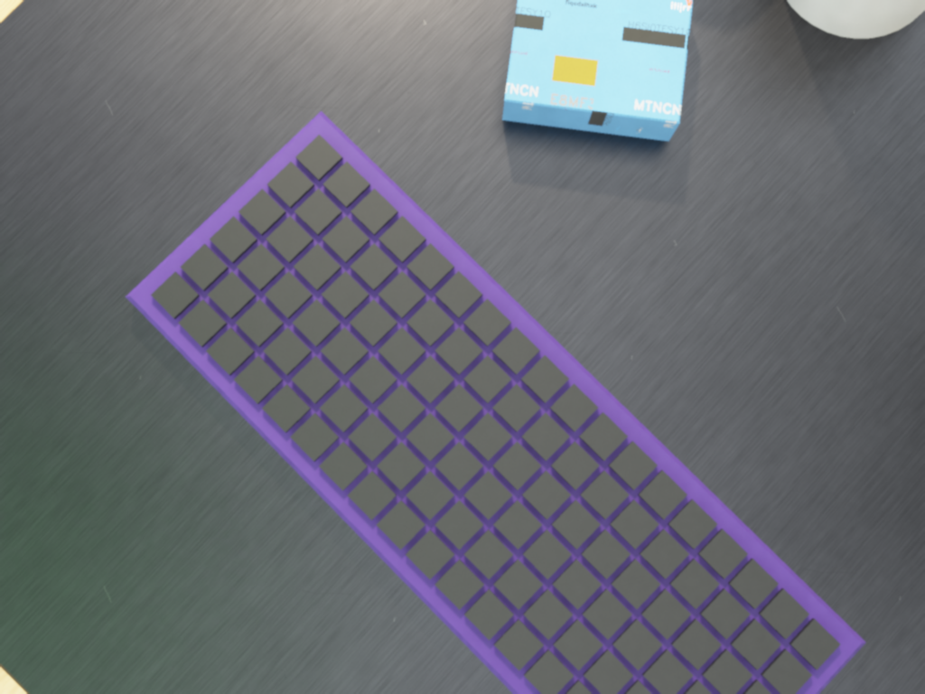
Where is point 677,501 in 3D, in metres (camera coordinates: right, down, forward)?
(0.099, 0.071, 0.471)

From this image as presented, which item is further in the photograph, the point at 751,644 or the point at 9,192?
the point at 9,192

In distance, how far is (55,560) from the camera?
19.07 inches

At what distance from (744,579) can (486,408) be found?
0.14 m

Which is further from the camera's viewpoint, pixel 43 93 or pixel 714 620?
pixel 43 93

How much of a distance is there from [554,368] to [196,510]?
0.600 feet

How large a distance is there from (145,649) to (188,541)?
5.3 centimetres

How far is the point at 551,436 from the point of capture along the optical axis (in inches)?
18.71

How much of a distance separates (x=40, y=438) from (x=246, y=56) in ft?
0.70

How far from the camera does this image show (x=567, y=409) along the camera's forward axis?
477mm

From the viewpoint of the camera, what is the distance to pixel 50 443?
0.49 metres

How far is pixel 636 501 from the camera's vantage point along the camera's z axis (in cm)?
47.4

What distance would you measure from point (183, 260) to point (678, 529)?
0.868 ft

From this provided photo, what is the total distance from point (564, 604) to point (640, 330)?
136 mm

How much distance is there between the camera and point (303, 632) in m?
0.48

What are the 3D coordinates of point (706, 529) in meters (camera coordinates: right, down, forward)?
(0.112, 0.084, 0.470)

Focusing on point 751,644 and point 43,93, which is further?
point 43,93

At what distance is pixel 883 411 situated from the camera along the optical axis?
0.49 meters

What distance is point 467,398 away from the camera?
47.7cm

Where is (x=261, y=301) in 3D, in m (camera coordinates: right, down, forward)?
(-0.095, -0.022, 0.483)

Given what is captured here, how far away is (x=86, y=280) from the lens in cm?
50.2
